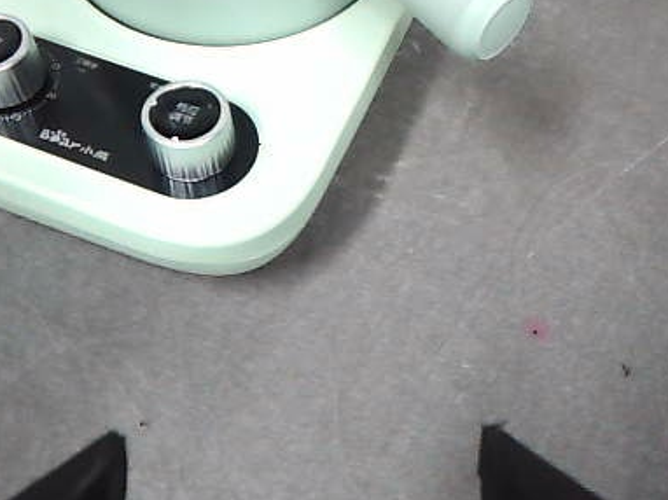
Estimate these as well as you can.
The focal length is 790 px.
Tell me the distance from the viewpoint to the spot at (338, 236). 0.350 meters
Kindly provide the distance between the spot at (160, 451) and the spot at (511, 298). 0.157 meters
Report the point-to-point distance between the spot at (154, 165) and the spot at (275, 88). 0.061 meters
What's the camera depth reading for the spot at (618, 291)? 0.338 meters
